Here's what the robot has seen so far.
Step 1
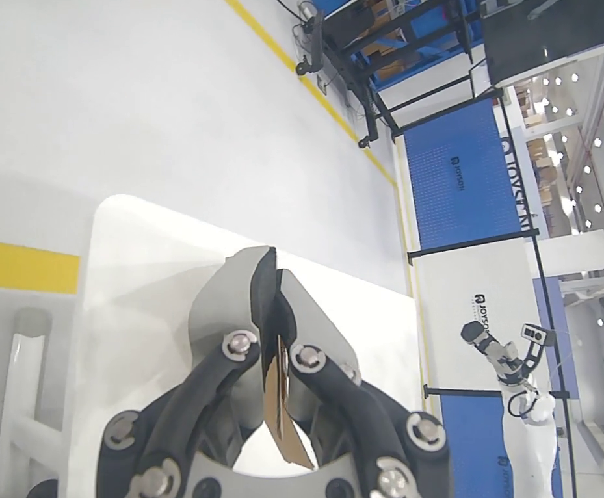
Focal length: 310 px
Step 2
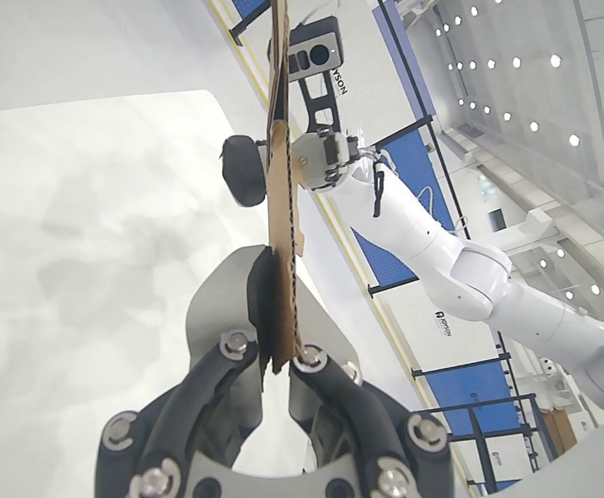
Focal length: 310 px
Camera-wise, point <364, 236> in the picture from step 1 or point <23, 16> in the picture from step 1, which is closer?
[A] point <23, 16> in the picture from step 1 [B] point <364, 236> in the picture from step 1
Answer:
A
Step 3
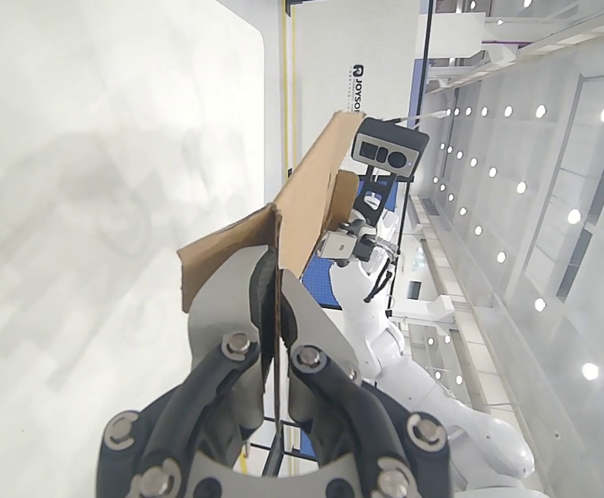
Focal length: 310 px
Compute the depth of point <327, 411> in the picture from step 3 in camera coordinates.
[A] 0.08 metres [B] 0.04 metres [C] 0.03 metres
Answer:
A
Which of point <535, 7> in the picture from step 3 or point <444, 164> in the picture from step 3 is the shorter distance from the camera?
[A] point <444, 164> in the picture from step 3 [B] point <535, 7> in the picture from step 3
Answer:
B
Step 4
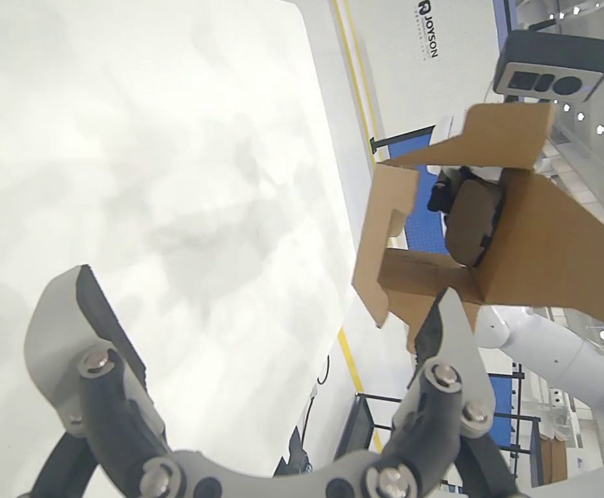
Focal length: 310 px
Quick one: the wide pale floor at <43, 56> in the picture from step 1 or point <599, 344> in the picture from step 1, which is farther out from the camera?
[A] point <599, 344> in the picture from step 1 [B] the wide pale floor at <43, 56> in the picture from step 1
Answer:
A
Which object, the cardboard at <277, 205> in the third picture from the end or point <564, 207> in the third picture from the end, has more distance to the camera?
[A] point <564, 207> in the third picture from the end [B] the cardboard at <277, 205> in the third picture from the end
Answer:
A
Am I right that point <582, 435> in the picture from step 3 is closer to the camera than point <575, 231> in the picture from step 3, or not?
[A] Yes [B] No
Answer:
A
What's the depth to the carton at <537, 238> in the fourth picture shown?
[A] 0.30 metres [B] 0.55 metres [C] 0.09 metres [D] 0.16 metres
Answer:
D
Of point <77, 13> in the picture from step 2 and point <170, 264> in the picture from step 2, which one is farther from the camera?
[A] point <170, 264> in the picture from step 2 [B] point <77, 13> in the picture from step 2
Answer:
B
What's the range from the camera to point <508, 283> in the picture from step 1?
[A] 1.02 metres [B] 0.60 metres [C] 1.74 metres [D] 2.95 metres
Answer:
D
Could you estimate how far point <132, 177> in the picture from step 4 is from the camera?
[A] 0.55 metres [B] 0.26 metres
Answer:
B
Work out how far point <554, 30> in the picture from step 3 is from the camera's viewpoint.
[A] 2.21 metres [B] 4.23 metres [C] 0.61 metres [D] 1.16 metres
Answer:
B
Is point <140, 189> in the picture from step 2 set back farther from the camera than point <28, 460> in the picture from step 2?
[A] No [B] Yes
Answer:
B
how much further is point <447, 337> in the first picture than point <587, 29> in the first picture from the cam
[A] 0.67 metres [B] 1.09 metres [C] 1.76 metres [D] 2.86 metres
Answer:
B
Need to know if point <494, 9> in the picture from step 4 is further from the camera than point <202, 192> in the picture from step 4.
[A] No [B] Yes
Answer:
B
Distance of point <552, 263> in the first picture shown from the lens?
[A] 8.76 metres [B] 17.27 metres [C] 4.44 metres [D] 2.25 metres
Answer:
C
